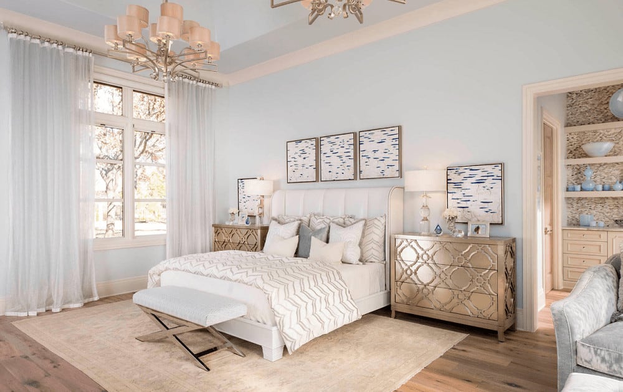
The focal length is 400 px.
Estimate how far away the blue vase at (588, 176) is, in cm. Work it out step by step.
Opposite edges: (587, 165), (587, 191)
Real span ≈ 32.8 cm
Span in pixels = 191 − 165 = 26 px
Depth = focal length × real span ÷ span in pixels = 400 × 32.8 ÷ 26 = 504.6 cm
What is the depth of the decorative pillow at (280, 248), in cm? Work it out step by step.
Opposite edges: (264, 247), (297, 247)
Real span ≈ 36.5 cm
Span in pixels = 297 − 264 = 33 px
Depth = focal length × real span ÷ span in pixels = 400 × 36.5 ÷ 33 = 442.4 cm
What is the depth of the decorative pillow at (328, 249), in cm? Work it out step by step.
Opposite edges: (310, 248), (342, 254)
Real span ≈ 33.0 cm
Span in pixels = √((342 − 310)² + (254 − 248)²) = 33 px
Depth = focal length × real span ÷ span in pixels = 400 × 33.0 ÷ 33 = 400.0 cm
